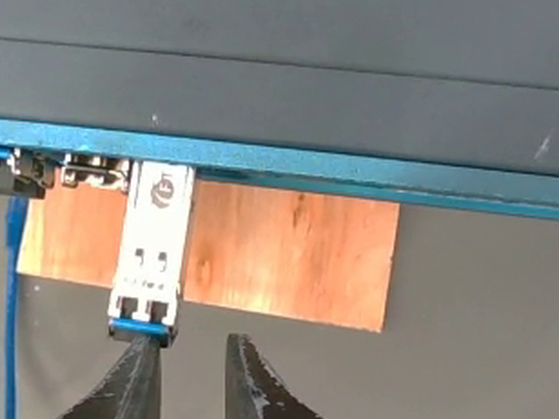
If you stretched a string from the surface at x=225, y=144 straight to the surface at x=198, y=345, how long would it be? 0.303 metres
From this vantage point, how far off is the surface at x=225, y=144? 0.138 metres
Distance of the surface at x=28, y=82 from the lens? 0.139 metres
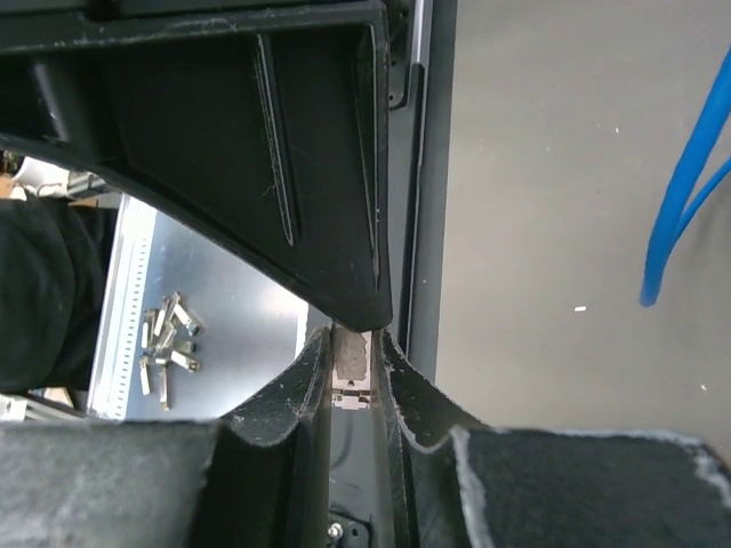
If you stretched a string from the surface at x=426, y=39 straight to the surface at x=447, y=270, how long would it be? 0.246 metres
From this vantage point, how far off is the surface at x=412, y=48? 0.460 metres
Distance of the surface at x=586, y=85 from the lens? 0.361 metres
